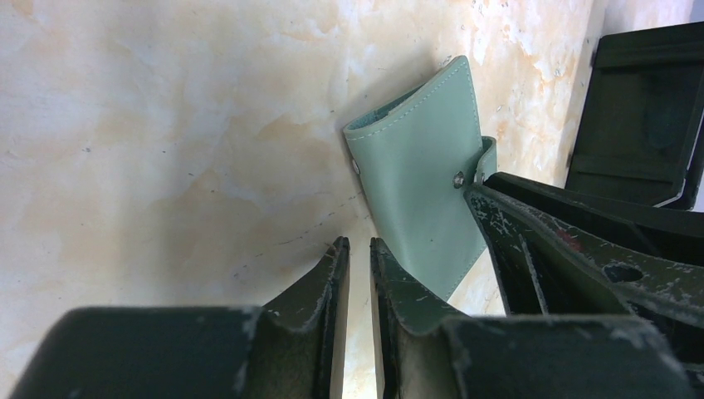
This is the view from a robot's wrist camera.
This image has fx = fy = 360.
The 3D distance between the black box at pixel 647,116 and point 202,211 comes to 33.3 cm.
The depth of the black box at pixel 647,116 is 28.1 cm.
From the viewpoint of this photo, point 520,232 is 14.4 cm away.
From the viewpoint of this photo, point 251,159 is 11.9 cm away.
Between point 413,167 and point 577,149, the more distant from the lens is point 577,149.
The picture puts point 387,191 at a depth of 14.2 cm.
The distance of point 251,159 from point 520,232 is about 10.7 cm.
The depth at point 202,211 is 11.2 cm.
